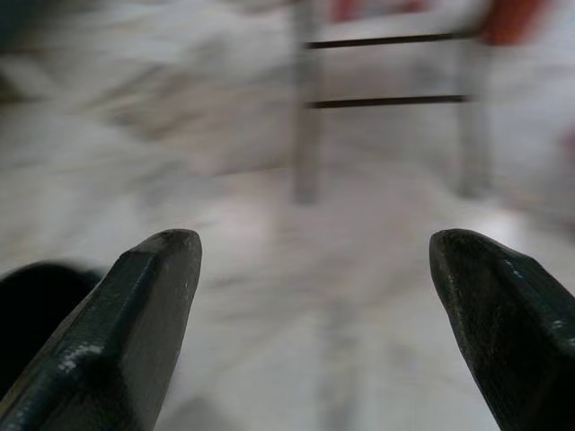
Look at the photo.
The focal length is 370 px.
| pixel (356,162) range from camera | 95.1 centimetres |
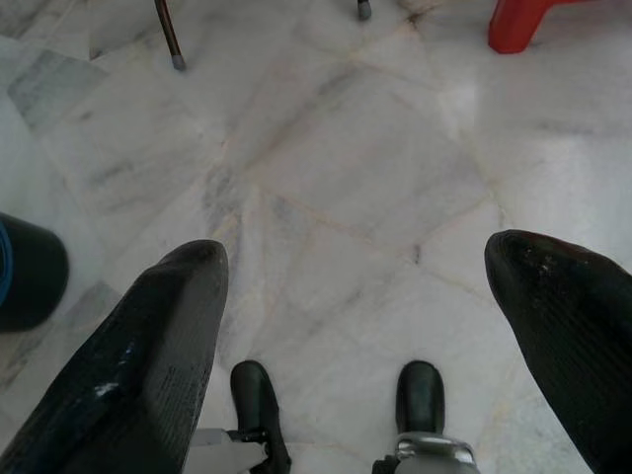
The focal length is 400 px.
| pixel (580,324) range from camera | 6.7 centimetres |
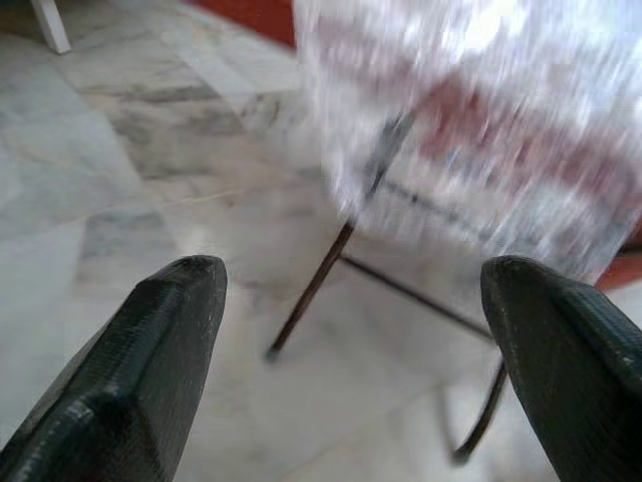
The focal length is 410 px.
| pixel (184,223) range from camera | 89.4 centimetres |
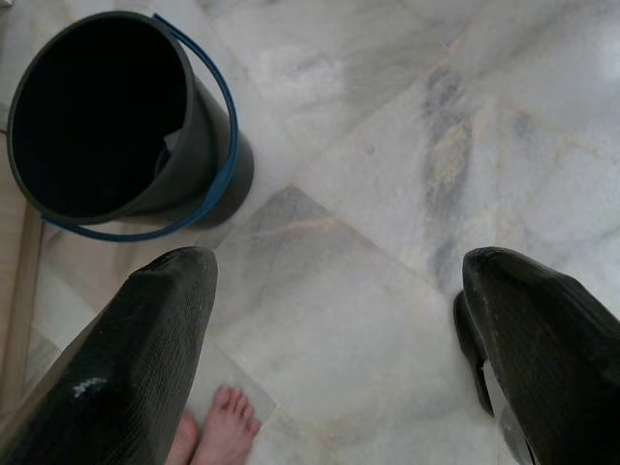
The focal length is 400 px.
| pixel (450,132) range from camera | 66.4 centimetres |
